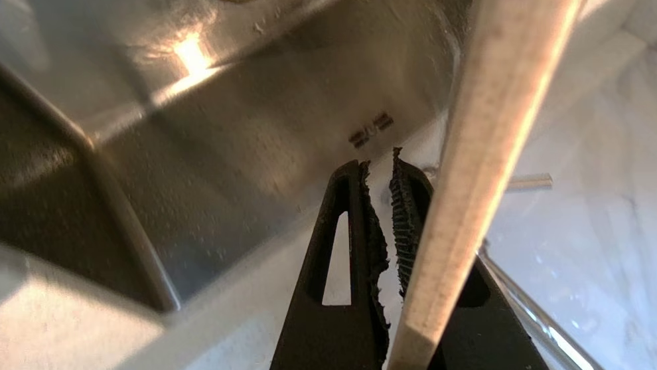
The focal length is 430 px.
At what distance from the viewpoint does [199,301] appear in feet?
1.232

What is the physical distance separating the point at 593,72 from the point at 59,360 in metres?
0.653

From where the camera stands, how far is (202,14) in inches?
16.60

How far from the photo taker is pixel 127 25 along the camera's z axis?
0.384 m

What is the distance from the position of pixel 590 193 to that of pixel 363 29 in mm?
324

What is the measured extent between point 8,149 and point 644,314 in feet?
1.878

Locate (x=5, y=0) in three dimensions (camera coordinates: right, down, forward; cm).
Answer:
(-23.4, -13.3, 31.3)

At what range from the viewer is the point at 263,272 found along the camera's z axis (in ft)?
1.294

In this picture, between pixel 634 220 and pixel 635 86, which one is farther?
pixel 635 86

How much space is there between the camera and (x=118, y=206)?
1.340ft

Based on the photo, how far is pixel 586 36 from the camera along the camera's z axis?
0.515 meters

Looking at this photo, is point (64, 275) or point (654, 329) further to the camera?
point (654, 329)

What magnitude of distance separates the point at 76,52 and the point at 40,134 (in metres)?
0.077

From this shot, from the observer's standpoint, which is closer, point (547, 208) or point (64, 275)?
point (64, 275)

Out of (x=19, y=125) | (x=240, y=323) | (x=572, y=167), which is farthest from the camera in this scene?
(x=572, y=167)

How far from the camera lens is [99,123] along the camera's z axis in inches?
16.94

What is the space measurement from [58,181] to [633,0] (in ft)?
2.180

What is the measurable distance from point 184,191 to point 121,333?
0.150 m

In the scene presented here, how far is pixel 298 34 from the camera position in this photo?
48.8cm

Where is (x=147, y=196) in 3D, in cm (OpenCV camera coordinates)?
(-17.6, 1.2, 41.8)

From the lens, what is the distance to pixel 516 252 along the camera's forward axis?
45.8 cm

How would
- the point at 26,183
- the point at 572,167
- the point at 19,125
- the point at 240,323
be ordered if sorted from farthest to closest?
the point at 572,167 → the point at 240,323 → the point at 19,125 → the point at 26,183

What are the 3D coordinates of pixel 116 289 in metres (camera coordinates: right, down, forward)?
(-0.151, 0.075, 0.306)
